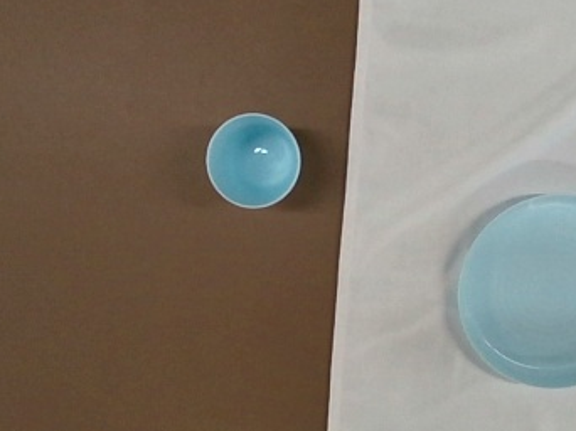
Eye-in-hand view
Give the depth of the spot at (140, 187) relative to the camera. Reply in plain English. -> Close to 627 millimetres.
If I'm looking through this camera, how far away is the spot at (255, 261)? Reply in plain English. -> The spot at (255, 261) sits about 626 millimetres away.
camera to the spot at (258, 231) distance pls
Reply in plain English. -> 623 millimetres.
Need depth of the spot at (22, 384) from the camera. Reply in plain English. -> That's 653 millimetres.
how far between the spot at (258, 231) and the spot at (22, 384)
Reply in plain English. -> I get 280 millimetres.
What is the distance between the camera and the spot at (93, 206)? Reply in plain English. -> I'd say 631 millimetres.
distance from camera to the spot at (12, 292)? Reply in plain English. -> Close to 644 millimetres.
